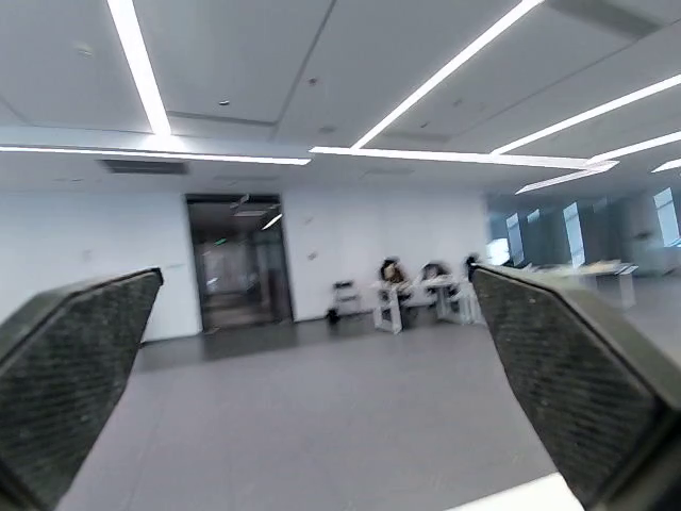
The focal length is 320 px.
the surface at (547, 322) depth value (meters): 0.063
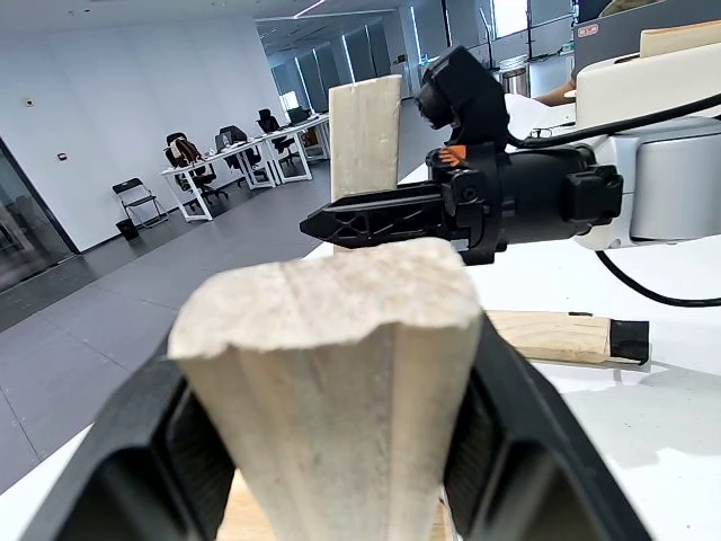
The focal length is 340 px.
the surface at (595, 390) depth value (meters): 0.253
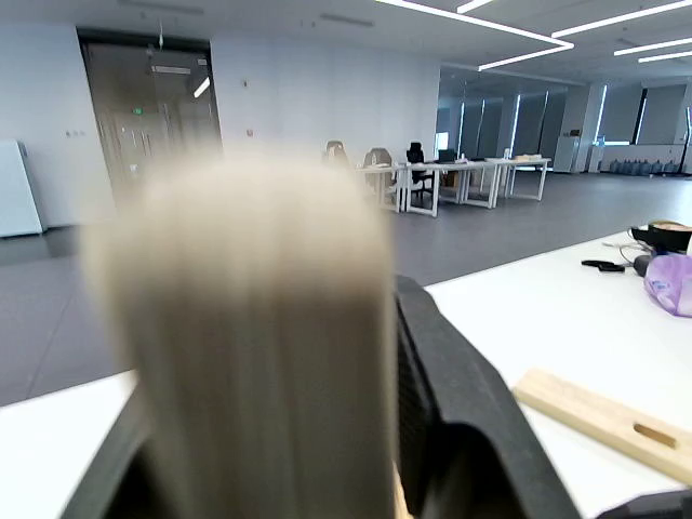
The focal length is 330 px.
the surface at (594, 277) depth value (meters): 0.747
